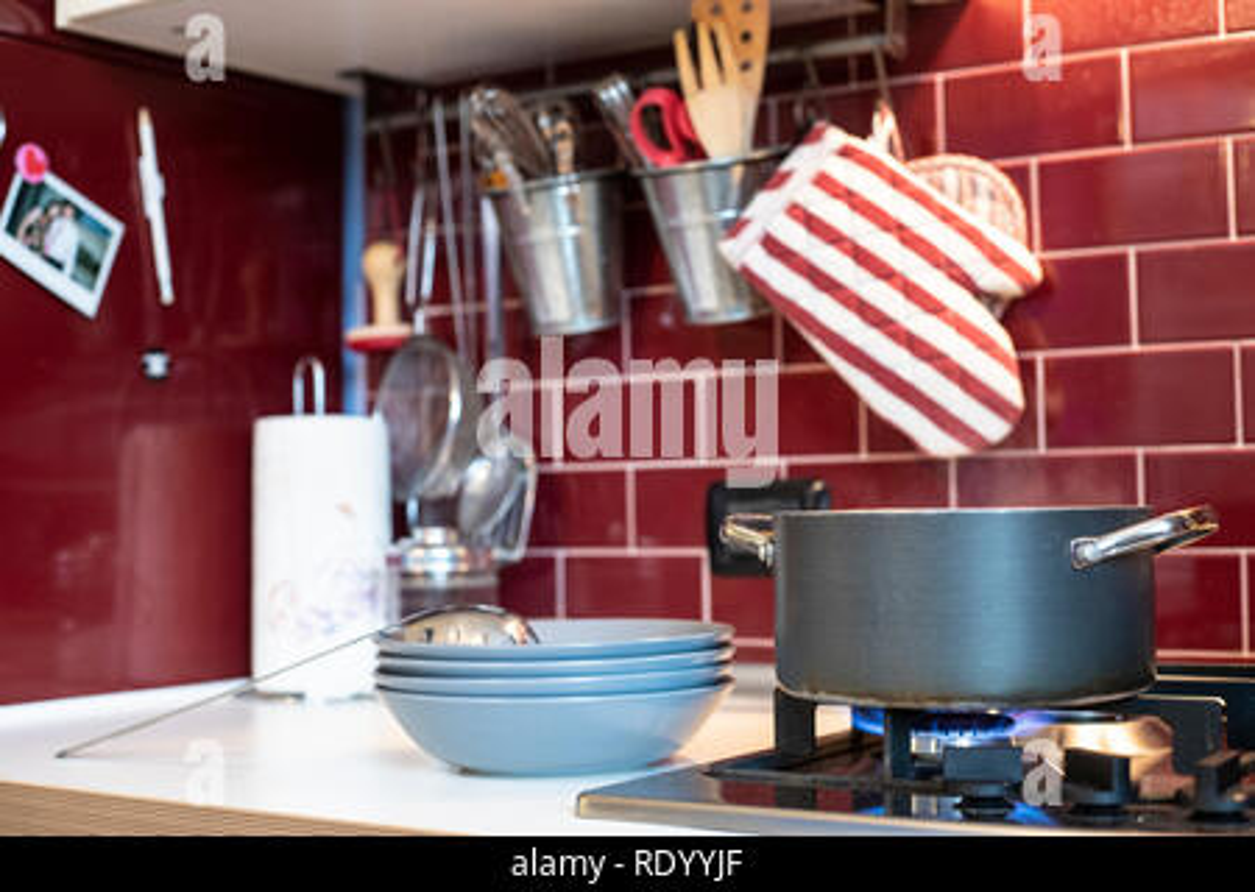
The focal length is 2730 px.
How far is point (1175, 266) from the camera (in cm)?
205.7
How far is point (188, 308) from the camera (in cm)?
230.7
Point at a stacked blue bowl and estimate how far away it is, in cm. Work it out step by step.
Location: (559, 695)
Edge pixels: (389, 706), (732, 681)
Span in the image = sqrt((732 - 389)**2 + (706 - 681)**2) = 344 px
True span ~ 21.4 cm
Distance from the camera = focal length * true span / span in the image = 2730 * 21.4 / 344 = 169.8 cm
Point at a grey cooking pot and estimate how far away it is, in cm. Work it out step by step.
Location: (969, 603)
Edge pixels: (779, 603), (1153, 597)
Span in the image = sqrt((1153 - 779)**2 + (603 - 597)**2) = 374 px
True span ~ 22.0 cm
Distance from the camera = focal length * true span / span in the image = 2730 * 22.0 / 374 = 160.6 cm
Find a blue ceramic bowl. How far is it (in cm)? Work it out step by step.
Location: (559, 664)
Edge pixels: (380, 670), (734, 653)
Span in the image = sqrt((734 - 380)**2 + (670 - 653)**2) = 354 px
True span ~ 22.3 cm
Distance from the camera = focal length * true span / span in the image = 2730 * 22.3 / 354 = 172.0 cm
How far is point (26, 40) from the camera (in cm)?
216.6
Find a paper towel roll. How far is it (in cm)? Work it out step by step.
Location: (319, 547)
Edge pixels: (313, 695), (324, 416)
Span in the image = sqrt((324 - 313)**2 + (695 - 416)**2) = 279 px
True span ~ 22.8 cm
Distance from the camera = focal length * true span / span in the image = 2730 * 22.8 / 279 = 223.1 cm
